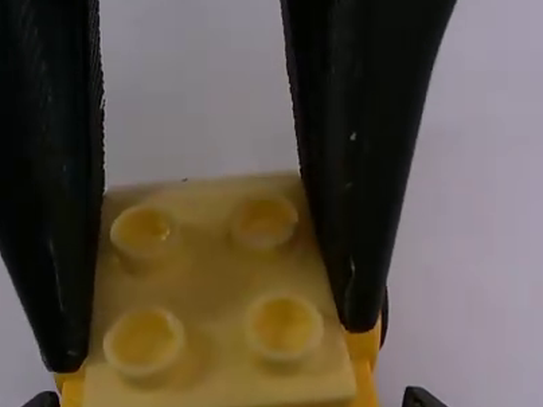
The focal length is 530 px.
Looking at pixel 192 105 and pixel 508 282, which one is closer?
pixel 508 282

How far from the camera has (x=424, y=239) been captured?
136 millimetres

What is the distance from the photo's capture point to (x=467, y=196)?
0.147 metres

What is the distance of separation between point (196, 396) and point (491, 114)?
139mm

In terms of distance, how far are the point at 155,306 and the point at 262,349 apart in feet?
0.053

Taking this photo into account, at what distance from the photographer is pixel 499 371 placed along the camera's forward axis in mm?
115

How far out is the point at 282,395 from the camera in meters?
0.068

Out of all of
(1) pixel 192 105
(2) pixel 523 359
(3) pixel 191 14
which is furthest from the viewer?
(3) pixel 191 14

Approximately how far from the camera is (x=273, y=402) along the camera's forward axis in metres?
0.068

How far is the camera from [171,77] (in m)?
0.168

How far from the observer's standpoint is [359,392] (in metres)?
0.082

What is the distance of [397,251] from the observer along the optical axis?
0.133 metres

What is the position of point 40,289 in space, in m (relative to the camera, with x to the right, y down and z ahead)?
(-0.028, 0.011, 0.062)

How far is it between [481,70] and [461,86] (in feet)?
0.041

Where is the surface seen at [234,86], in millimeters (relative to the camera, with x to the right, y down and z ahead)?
(-12, -37, 168)

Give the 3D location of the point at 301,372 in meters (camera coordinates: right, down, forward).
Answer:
(0.004, 0.023, 0.070)

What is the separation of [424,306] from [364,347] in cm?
4.3

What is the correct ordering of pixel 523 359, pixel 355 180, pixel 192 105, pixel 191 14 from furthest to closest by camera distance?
pixel 191 14
pixel 192 105
pixel 523 359
pixel 355 180

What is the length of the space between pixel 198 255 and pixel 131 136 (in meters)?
0.083

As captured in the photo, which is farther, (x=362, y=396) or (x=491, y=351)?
(x=491, y=351)

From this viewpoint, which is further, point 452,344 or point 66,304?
point 452,344

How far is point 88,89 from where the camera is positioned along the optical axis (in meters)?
0.077

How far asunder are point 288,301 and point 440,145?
10.4 centimetres
